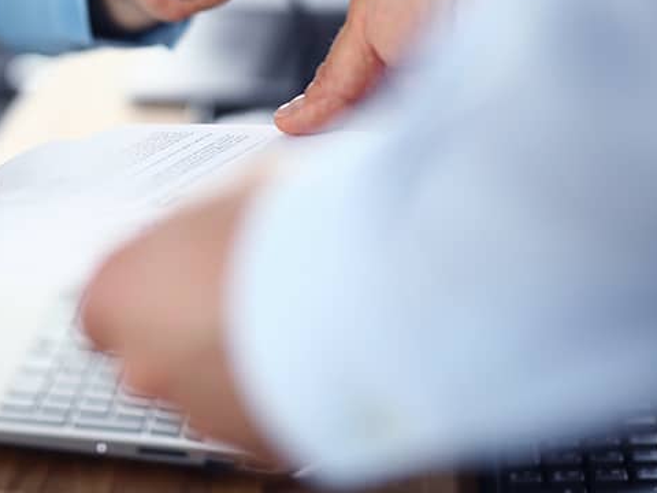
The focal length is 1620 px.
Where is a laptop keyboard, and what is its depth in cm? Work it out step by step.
Location: (82, 392)
Edge pixels: (17, 373), (200, 438)
Size in pixels = sqrt((200 - 17)^2 + (438 - 373)^2) = 194 px
Real size ≈ 10.7 cm
Depth = focal length * real size / size in pixels = 1620 * 10.7 / 194 = 89.4 cm
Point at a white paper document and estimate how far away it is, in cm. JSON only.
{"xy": [19, 211], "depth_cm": 73.3}
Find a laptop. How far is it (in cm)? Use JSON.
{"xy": [0, 377], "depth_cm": 91.7}
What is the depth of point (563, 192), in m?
0.602
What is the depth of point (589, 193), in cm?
60.1
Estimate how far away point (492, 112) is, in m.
0.613
